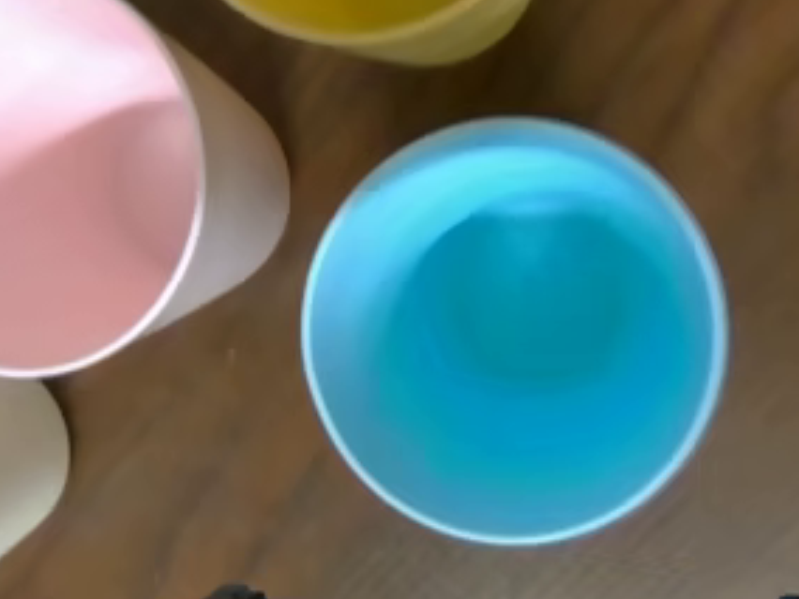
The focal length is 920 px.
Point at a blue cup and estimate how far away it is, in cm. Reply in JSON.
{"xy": [516, 333], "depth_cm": 24.4}
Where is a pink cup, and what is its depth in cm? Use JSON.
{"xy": [12, 167], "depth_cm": 21.1}
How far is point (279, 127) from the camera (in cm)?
24.7
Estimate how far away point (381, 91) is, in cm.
24.3
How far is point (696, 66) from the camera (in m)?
0.236
